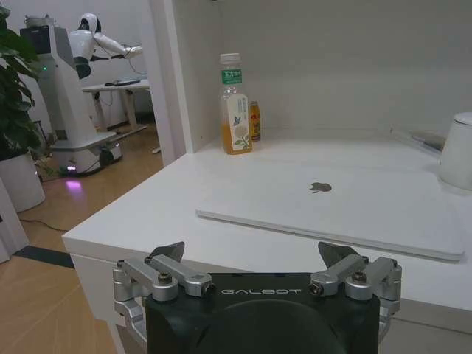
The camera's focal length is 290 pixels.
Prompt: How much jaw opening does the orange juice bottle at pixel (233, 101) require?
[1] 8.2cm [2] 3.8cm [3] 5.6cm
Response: [3] 5.6cm

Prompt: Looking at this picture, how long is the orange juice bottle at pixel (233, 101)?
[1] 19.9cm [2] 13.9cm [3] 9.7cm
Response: [1] 19.9cm

